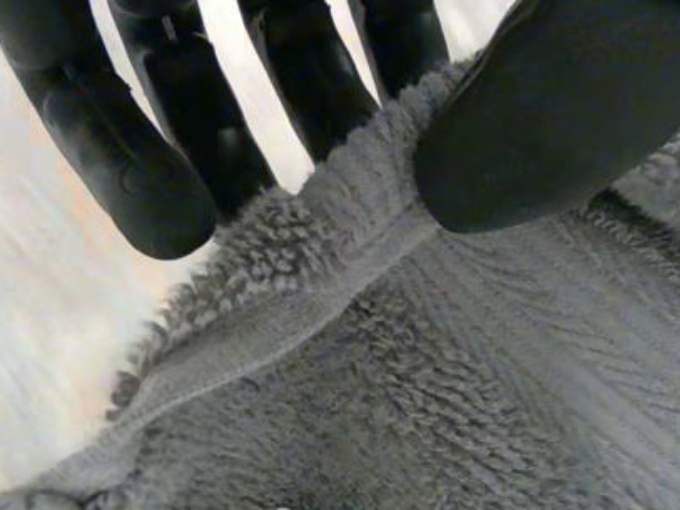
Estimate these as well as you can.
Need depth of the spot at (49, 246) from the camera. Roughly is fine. 568 millimetres
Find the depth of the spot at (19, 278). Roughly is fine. 563 millimetres
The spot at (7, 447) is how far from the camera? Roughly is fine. 540 millimetres
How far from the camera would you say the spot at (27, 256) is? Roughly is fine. 566 millimetres
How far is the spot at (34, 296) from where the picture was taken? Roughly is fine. 561 millimetres
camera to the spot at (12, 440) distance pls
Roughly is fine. 541 millimetres
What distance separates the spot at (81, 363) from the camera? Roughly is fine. 552 millimetres
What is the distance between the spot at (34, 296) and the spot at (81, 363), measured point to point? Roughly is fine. 71 millimetres
